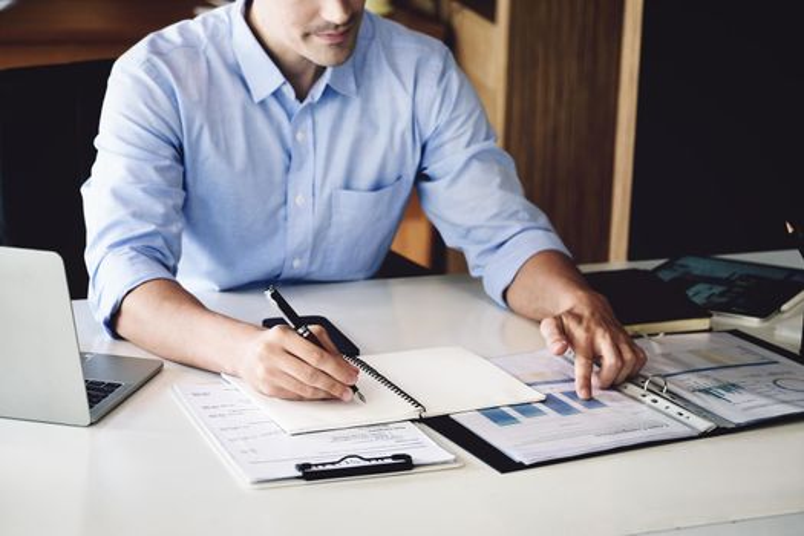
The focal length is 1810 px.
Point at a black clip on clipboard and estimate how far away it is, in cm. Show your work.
Pixel: (354, 466)
Edges: (299, 470), (412, 461)
Size in the image = sqrt((412 - 299)**2 + (470 - 461)**2) = 113 px
True size ~ 9.9 cm
Depth = focal length * true size / size in the image = 1810 * 9.9 / 113 = 158.6 cm
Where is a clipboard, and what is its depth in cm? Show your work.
Pixel: (290, 446)
Edges: (183, 409), (461, 464)
Size in the image = sqrt((461 - 183)**2 + (464 - 409)**2) = 283 px
True size ~ 25.2 cm
Depth = focal length * true size / size in the image = 1810 * 25.2 / 283 = 161.2 cm
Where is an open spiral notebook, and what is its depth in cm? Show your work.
Pixel: (402, 389)
Edges: (264, 408), (542, 395)
Size in the image = sqrt((542 - 264)**2 + (408 - 395)**2) = 278 px
True size ~ 27.2 cm
Depth = focal length * true size / size in the image = 1810 * 27.2 / 278 = 177.1 cm
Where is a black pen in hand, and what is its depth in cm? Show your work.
Pixel: (300, 326)
Edges: (268, 287), (365, 402)
Size in the image = sqrt((365 - 268)**2 + (402 - 287)**2) = 150 px
True size ~ 15.0 cm
Depth = focal length * true size / size in the image = 1810 * 15.0 / 150 = 181.0 cm
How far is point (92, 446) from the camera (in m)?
1.627
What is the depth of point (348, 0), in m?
2.106
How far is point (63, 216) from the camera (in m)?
2.345
